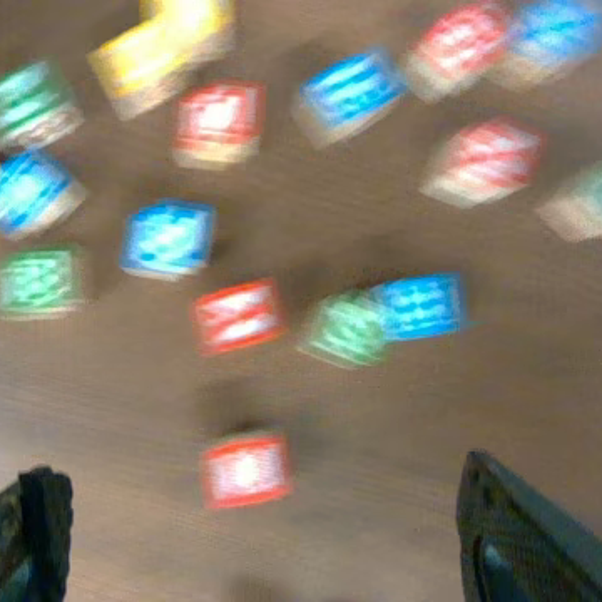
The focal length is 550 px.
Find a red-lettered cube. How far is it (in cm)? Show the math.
Pixel: (243, 462)
Edges: (241, 436), (250, 504)
Size in the image = sqrt((250 - 241)^2 + (504 - 436)^2) = 69 px
True size ≈ 3.5 cm
Distance from the camera = focal length * true size / size in the image = 550 * 3.5 / 69 = 27.9 cm
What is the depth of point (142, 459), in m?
0.309
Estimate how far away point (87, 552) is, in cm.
8.5
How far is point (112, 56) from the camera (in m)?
0.298
